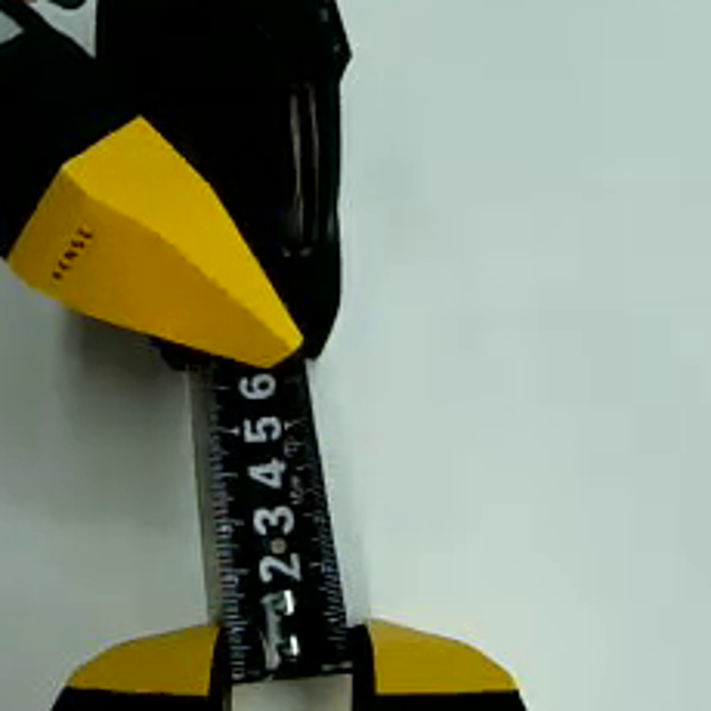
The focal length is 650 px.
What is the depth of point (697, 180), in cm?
19.8
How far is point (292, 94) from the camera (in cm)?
11.7
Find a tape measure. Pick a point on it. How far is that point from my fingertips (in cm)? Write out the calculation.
Where the fingertips would meet: at (313, 600), depth: about 12.5 cm
Tape measure: at (279, 604), depth: about 10.8 cm
Ahead = object depth - fingertip depth = 10.8 - 12.5 = -1.7 cm
Right of the fingertips: about -0.7 cm
Down from the fingertips: about -0.8 cm
Distance = sqrt(ahead^2 + right^2 + down^2) = sqrt((-1.7)^2 + (-0.7)^2 + (-0.8)^2) = 2.0 cm
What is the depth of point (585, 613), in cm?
13.1
